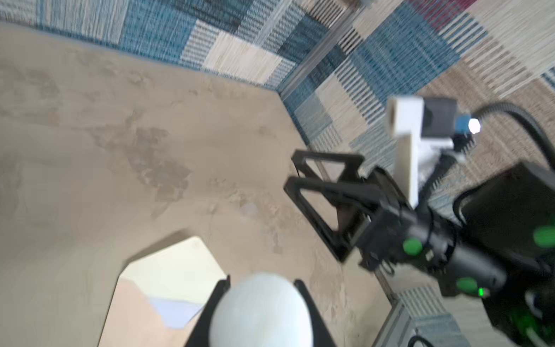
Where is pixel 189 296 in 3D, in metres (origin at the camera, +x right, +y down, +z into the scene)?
(-0.127, 0.162, 0.339)

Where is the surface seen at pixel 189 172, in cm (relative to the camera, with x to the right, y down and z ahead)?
(-16.7, -0.2, 43.5)

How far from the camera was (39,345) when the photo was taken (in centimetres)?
22.5

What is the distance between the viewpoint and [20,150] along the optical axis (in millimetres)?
278

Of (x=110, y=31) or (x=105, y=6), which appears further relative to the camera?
(x=110, y=31)

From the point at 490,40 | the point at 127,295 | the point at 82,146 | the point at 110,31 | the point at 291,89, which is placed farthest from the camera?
the point at 291,89

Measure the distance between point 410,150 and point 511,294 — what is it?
15.0 centimetres

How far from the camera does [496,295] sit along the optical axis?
0.781 feet

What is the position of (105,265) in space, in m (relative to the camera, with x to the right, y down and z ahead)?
(-0.215, 0.108, 0.289)

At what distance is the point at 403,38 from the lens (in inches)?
25.53

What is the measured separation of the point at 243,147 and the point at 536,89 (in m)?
0.620

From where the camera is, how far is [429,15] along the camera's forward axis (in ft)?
1.993

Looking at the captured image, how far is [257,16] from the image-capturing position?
1.942ft

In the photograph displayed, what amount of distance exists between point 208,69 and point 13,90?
42.7cm

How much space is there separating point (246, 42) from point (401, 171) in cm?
57.7

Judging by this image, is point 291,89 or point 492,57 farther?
point 291,89

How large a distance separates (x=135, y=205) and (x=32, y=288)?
0.133 metres

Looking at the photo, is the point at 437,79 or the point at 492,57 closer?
the point at 492,57

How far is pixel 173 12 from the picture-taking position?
0.481m

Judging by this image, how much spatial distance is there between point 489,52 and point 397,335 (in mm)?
653

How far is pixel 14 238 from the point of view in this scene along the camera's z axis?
242 mm

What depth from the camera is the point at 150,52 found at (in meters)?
0.527

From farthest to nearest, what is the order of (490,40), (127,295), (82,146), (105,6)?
(490,40), (105,6), (82,146), (127,295)
